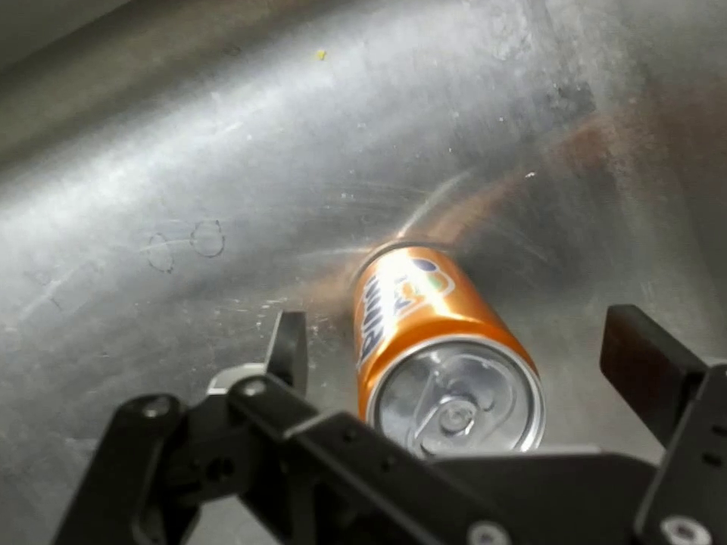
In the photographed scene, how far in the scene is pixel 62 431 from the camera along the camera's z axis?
27.4 centimetres

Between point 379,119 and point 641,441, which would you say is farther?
point 641,441

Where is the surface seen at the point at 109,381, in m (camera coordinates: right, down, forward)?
(-0.125, 0.054, 0.270)

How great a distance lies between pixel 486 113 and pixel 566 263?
0.080 metres

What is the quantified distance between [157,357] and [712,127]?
0.830 feet

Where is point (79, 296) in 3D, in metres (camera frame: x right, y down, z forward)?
(-0.134, 0.011, 0.257)

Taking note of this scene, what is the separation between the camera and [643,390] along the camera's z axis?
14.0cm

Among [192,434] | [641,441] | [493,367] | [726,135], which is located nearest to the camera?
[192,434]

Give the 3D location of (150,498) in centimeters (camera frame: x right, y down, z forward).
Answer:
(-3.3, 3.5, 8.6)

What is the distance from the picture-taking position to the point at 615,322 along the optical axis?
155 millimetres

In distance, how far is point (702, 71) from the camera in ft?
0.635

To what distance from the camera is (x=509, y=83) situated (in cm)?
23.9

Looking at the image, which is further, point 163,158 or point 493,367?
point 163,158

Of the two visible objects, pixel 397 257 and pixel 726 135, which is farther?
pixel 397 257

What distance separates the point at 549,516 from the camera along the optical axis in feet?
0.268

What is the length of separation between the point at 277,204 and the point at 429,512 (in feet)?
0.636

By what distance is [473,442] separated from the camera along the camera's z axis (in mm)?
173

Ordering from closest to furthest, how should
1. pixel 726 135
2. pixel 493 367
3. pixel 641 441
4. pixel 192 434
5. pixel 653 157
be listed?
pixel 192 434
pixel 493 367
pixel 726 135
pixel 653 157
pixel 641 441

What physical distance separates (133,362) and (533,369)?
19.2 centimetres

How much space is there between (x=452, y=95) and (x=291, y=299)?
0.118 metres

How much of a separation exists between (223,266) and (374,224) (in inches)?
2.88

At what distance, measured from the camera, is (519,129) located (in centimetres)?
24.5

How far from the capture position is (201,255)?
0.255 meters
